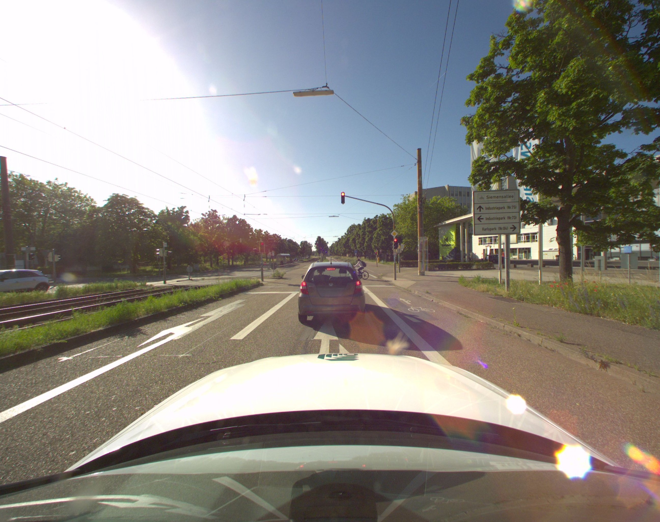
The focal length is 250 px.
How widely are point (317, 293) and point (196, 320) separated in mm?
3400

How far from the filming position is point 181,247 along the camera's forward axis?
149 ft

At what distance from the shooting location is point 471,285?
12809 millimetres

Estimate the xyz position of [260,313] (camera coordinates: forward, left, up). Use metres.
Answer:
(7.28, 2.18, -1.57)

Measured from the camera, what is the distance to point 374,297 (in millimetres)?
10299

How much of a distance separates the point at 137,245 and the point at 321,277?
138 feet

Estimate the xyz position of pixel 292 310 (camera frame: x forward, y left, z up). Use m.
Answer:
(7.71, 1.30, -1.56)

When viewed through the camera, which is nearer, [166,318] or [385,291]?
[166,318]

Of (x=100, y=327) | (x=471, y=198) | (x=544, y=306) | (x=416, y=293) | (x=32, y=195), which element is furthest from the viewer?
(x=32, y=195)

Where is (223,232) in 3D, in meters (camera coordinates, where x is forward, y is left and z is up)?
(56.87, 25.59, 6.21)

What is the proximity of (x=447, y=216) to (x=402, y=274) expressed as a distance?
33144mm

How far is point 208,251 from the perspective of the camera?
2178 inches

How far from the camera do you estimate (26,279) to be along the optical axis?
571 inches

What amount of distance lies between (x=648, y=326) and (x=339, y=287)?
21.1 feet

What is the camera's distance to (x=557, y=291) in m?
7.40

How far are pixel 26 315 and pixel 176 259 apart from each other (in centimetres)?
5090

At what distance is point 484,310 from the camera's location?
689cm

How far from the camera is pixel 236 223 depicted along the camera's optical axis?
2693 inches

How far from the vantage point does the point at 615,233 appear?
408 inches

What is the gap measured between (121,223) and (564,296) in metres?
48.6

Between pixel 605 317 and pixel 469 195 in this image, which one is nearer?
pixel 605 317

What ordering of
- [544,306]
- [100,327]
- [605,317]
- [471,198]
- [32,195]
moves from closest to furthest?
[100,327] → [605,317] → [544,306] → [471,198] → [32,195]

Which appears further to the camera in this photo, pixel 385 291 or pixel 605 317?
pixel 385 291
